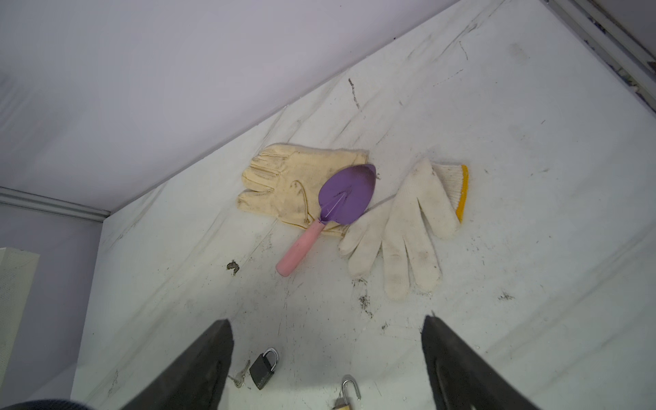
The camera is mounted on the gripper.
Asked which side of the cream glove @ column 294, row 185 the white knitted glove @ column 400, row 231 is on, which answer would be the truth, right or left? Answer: right
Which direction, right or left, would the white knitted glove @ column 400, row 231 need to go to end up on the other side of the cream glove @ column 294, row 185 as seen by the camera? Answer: left
